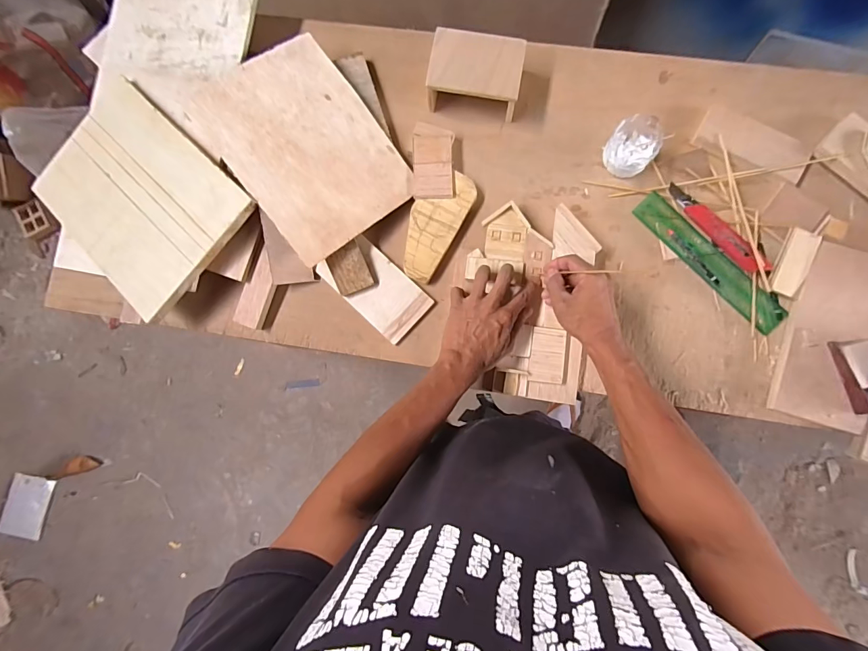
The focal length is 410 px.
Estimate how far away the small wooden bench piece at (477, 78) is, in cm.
60.1
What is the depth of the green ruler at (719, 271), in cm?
58.7
